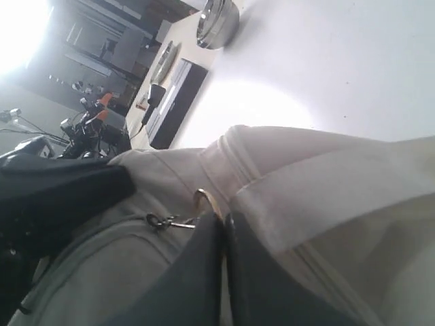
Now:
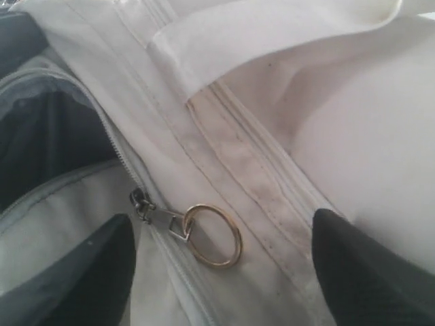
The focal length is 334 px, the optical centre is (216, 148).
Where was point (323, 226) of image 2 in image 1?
on the gripper
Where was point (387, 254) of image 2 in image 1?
on the gripper
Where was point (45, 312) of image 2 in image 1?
on the gripper
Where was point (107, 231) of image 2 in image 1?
on the gripper
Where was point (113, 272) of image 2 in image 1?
on the gripper
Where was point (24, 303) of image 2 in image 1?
on the gripper
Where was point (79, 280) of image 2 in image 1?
on the gripper
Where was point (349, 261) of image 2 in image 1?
on the gripper
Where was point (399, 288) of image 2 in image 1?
on the gripper
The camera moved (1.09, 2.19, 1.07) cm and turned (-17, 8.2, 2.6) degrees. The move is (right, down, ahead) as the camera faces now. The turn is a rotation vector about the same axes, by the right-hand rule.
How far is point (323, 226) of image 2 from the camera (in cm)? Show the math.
Match in image 1: it moves with the camera, so can't triangulate
Depth ~ 10.7 cm
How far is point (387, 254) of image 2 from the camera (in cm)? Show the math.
Match in image 1: it moves with the camera, so can't triangulate
Depth ~ 8.6 cm
